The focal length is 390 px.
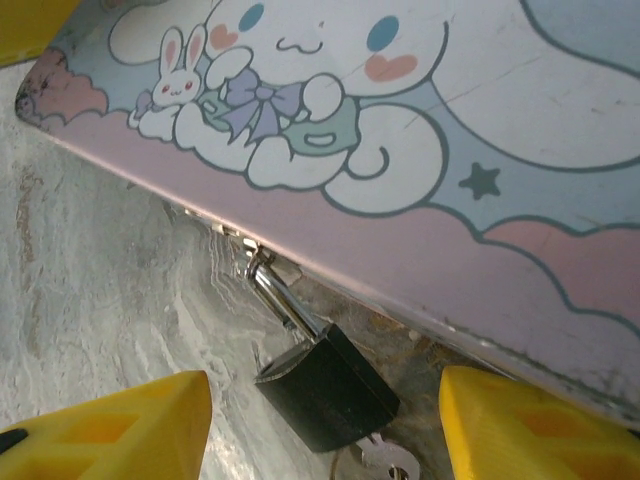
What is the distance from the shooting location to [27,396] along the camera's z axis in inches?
6.83

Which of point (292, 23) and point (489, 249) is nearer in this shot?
point (489, 249)

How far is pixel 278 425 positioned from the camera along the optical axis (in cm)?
12.9

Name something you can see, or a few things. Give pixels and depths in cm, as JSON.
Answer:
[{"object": "padlock", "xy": [322, 392], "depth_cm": 9.4}]

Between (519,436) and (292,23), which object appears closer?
(519,436)

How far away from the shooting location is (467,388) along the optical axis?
0.078 m

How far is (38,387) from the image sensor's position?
0.567 feet

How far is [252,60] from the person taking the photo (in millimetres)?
85

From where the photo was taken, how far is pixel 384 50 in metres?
0.074

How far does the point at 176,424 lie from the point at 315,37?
8.3 centimetres

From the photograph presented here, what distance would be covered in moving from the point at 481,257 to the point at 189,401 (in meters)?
0.064

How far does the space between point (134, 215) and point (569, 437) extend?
0.187 m

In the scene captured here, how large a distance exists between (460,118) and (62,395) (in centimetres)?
19.0

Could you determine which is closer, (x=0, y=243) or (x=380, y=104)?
(x=380, y=104)

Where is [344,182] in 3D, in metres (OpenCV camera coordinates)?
(0.004, -0.011, 0.071)

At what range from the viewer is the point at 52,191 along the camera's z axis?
219 millimetres

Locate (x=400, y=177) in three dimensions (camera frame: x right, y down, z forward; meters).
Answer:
(0.014, -0.011, 0.068)

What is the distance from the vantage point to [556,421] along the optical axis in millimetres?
71
